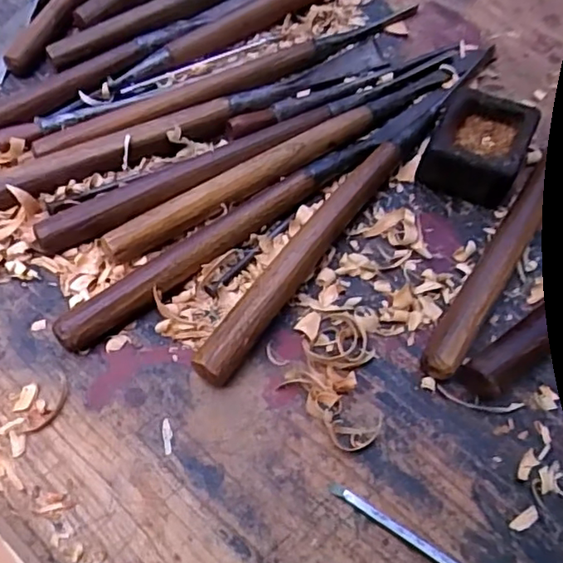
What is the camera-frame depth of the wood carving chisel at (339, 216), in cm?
30.2
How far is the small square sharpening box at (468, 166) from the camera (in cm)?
30.7
